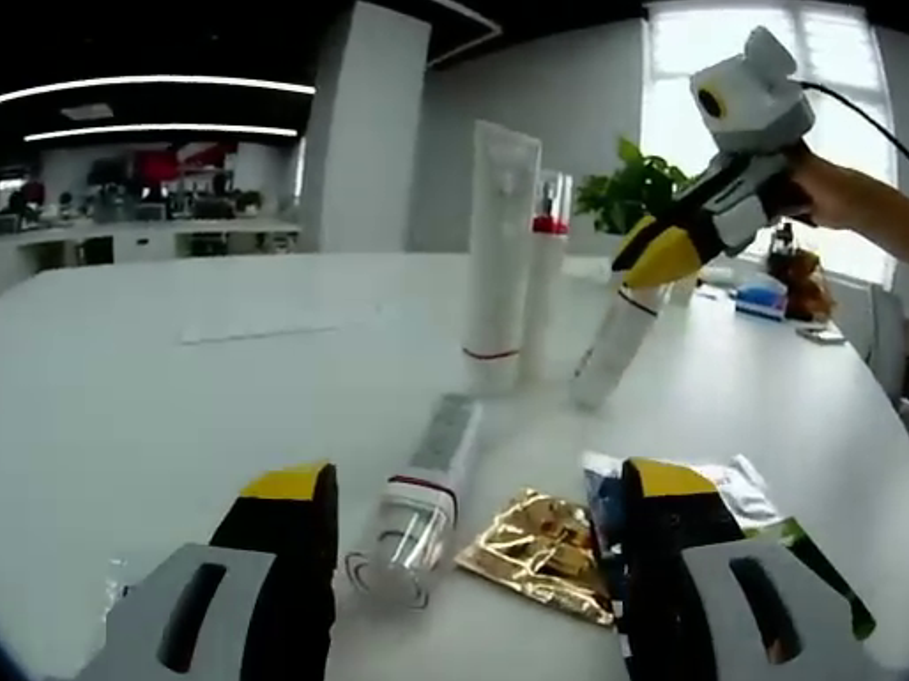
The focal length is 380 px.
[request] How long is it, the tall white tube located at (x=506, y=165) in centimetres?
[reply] The true length of the tall white tube located at (x=506, y=165), not its pixel size, is 17.9 cm.
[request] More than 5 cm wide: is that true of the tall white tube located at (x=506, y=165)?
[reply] No
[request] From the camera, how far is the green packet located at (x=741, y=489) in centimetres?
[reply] The estimated depth of the green packet located at (x=741, y=489) from the camera is 14.5 cm.
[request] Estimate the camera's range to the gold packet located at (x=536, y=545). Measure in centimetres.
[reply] The gold packet located at (x=536, y=545) appears at a camera distance of 12.3 cm.
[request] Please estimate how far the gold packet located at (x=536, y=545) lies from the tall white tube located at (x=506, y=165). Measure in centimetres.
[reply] The distance separating the gold packet located at (x=536, y=545) and the tall white tube located at (x=506, y=165) is roughly 20.9 cm.
